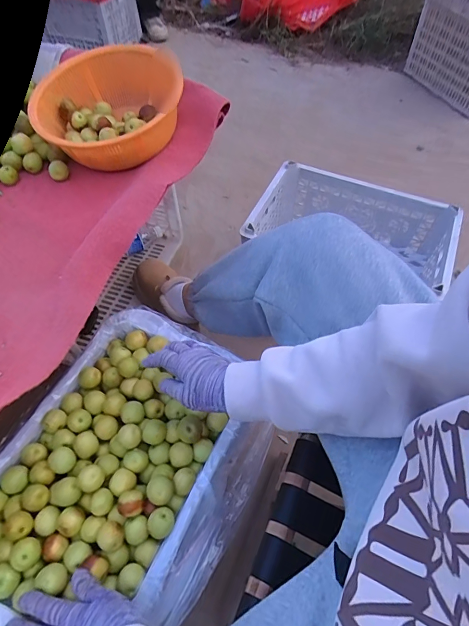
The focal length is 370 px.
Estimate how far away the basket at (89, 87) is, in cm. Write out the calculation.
Edge pixels: (27, 108), (177, 108)
Physical size ≈ 26.6 cm
Size in pixels = 177 − 27 = 150 px
Depth = focal length × physical size ÷ size in pixels = 370 × 26.6 ÷ 150 = 65.6 cm
